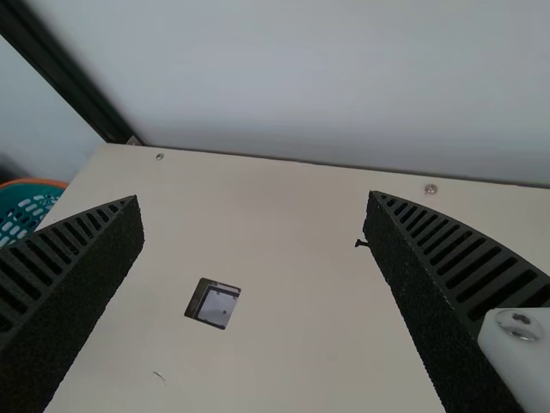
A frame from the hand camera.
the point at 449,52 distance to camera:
33.1 cm
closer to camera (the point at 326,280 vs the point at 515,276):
the point at 515,276
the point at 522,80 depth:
33.0 cm
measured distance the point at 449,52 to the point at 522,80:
7.7 cm
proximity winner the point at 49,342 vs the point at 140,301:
the point at 49,342
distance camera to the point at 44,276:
7.8 cm
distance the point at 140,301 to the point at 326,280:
24.5 cm
